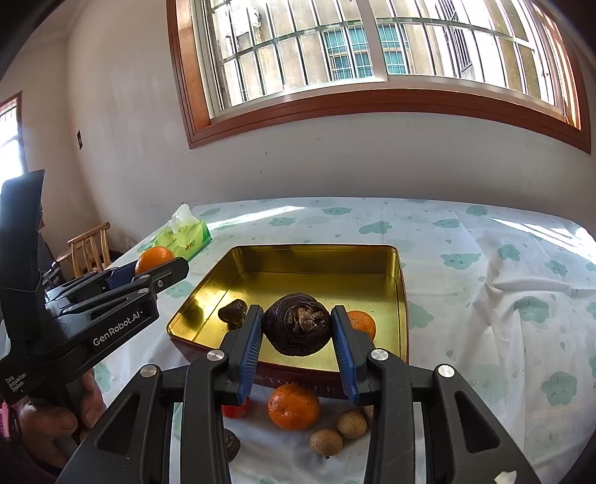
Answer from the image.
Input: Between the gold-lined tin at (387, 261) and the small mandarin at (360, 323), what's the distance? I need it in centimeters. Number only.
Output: 10.9
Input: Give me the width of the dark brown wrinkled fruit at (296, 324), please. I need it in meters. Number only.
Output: 0.033
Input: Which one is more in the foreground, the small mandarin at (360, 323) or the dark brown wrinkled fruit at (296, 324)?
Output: dark brown wrinkled fruit
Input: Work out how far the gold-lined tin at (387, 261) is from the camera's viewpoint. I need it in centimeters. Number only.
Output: 27.7
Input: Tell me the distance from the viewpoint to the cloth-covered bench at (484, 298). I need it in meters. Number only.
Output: 0.198
